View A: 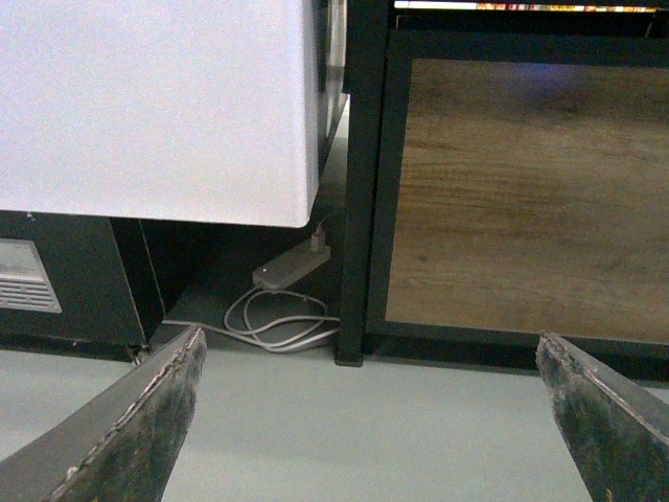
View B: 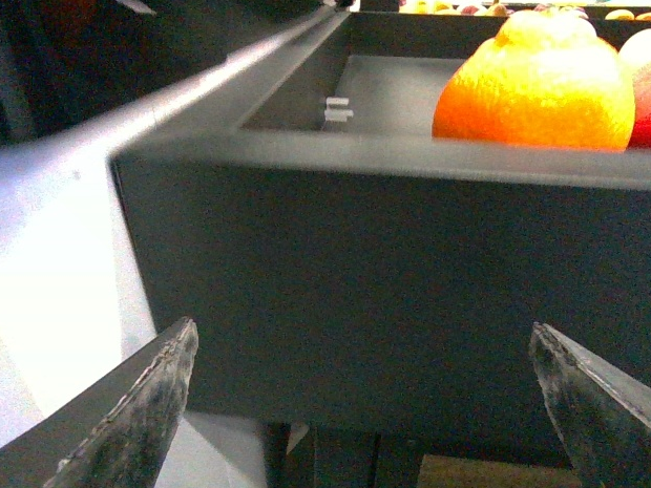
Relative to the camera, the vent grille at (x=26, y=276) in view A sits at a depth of 70.8 centimeters.
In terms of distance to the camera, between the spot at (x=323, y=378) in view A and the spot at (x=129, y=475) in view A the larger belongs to the spot at (x=323, y=378) in view A.
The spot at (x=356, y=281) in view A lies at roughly 68.4 centimeters from the camera.
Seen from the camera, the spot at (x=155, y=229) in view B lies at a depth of 16.4 centimeters.
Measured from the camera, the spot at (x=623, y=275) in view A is 62.9 centimeters away.
